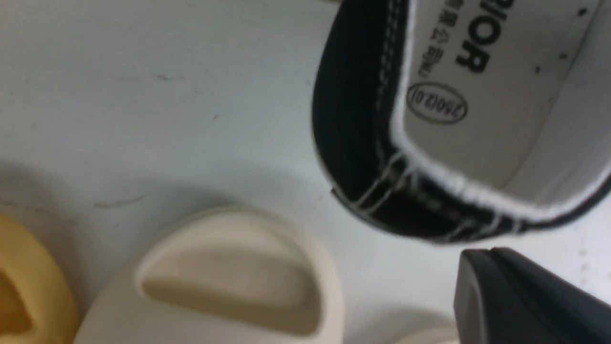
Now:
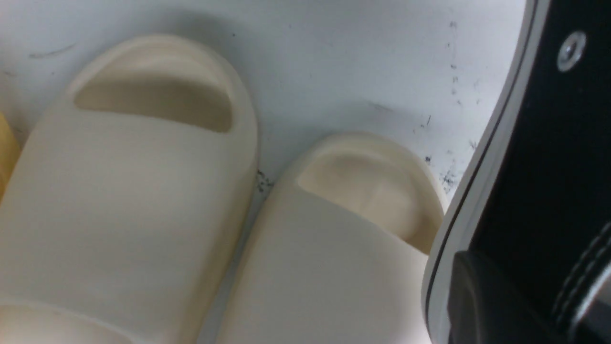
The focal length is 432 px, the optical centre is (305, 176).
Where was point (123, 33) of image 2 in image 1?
[198, 185]
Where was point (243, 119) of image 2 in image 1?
[332, 310]
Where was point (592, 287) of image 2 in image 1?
moved
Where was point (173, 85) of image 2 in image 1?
[252, 263]
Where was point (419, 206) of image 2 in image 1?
out of view
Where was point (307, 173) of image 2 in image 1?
out of view
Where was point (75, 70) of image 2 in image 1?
[142, 223]
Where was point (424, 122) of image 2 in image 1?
hidden
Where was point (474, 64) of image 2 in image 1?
out of view
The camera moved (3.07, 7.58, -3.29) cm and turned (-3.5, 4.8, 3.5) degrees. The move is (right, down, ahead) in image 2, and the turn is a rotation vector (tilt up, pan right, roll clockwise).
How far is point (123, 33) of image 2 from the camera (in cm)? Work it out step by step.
Same point in image 1: (198, 185)
Lens distortion: small
Corrected for the turn = (198, 185) rotated by (3.5, -4.8, -3.5) degrees = (159, 166)
Parallax in y = 166 - 33 = 133 px
Pixels from centre = 166 - 176 = -10 px
Depth = (focal length * move down - pixels from centre * move ahead) / parallax = (432 * 7.58 - (-10) * (-3.29)) / 133 = (3274.56 - 32.9) / 133 = 3241.66 / 133 = 24.4 cm
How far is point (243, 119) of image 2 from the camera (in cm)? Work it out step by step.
Same point in image 1: (332, 310)
Lens distortion: small
Corrected for the turn = (332, 310) rotated by (3.5, -4.8, -3.5) degrees = (303, 281)
Parallax in y = 281 - 119 = 162 px
Pixels from centre = 281 - 176 = 105 px
Depth = (focal length * move down - pixels from centre * move ahead) / parallax = (432 * 7.58 - 105 * (-3.29)) / 162 = (3274.56 - (-345.45)) / 162 = 3620.01 / 162 = 22.3 cm
